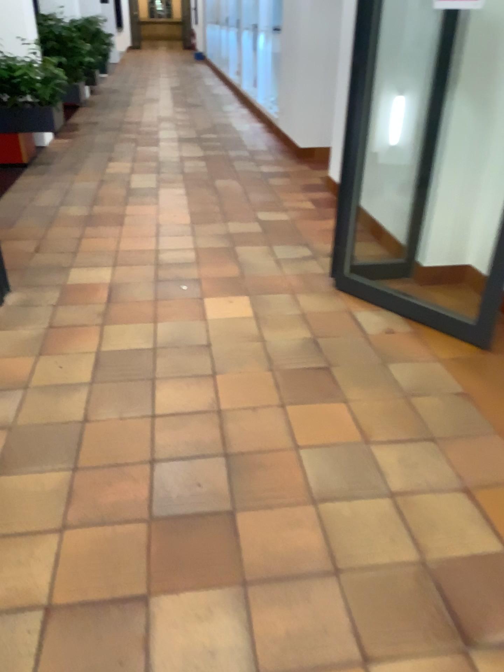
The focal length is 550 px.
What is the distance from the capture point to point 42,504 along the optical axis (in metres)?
1.72

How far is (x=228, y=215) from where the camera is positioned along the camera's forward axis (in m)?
4.22

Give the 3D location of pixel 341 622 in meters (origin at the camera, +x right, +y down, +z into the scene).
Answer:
(0.23, 0.74, 1.39)

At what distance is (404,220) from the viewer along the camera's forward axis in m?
3.51

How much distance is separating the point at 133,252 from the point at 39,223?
0.98 meters

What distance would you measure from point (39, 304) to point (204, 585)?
1.92 metres

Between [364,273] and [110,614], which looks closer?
[110,614]

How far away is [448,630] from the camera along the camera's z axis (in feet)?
4.51

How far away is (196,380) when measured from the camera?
2.32 m

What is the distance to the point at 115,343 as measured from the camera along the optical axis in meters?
2.56

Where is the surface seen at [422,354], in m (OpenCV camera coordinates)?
(0.78, 0.12, 2.51)

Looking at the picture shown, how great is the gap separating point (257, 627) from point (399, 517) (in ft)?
1.84

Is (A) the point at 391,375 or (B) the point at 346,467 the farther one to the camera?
(A) the point at 391,375

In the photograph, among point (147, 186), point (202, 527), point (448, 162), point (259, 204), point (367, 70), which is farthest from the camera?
point (147, 186)

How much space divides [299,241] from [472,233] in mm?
1171

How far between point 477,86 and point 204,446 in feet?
7.02

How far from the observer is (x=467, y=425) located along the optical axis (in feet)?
6.82

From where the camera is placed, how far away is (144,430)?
6.68 feet

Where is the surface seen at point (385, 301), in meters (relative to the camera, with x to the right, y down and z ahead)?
(0.70, -0.14, 2.87)

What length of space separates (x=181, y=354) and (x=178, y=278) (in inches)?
33.0

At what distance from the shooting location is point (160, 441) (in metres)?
1.99

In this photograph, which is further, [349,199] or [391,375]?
[349,199]

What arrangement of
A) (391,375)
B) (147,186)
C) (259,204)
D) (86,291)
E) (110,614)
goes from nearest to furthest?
(110,614)
(391,375)
(86,291)
(259,204)
(147,186)
